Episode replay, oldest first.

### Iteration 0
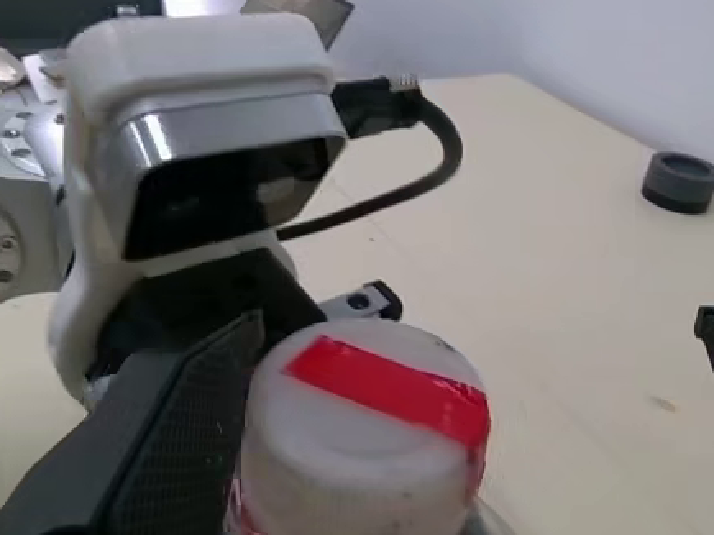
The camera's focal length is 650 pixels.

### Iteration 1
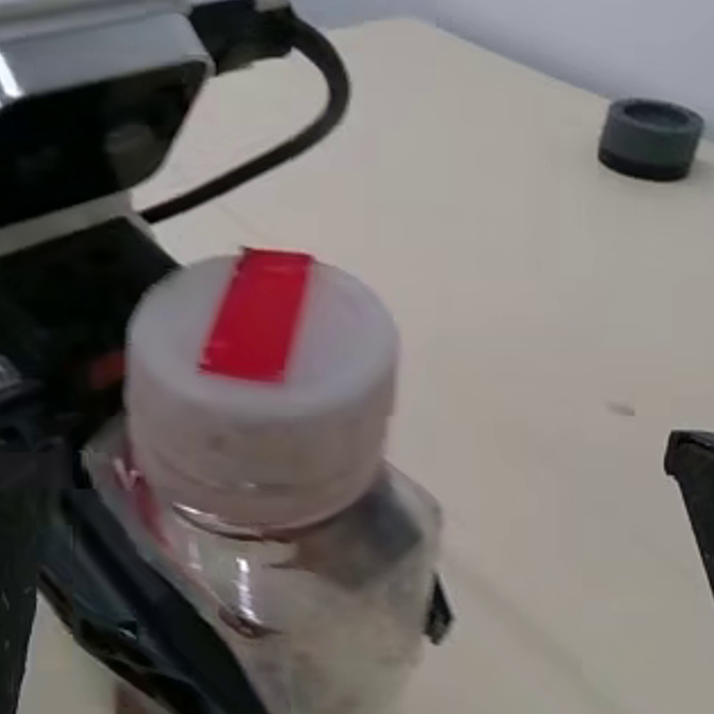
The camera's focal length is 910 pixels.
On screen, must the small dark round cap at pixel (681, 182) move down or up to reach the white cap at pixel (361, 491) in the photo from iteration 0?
down
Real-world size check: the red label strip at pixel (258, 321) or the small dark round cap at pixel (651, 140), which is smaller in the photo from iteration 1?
red label strip
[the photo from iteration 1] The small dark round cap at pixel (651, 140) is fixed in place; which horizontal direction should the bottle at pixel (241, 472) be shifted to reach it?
right
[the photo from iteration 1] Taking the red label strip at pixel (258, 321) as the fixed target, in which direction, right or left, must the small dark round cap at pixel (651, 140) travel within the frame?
left
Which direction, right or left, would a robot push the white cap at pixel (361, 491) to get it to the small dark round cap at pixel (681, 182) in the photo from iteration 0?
right
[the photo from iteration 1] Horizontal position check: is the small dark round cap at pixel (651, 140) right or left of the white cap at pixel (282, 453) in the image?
right
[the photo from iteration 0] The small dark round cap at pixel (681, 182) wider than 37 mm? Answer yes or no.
Yes.
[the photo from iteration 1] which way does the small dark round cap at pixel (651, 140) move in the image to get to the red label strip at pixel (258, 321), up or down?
down
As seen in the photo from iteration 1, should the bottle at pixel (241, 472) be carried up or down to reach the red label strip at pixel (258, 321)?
up
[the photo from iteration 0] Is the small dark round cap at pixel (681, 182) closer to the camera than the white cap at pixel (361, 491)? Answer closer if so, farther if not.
farther
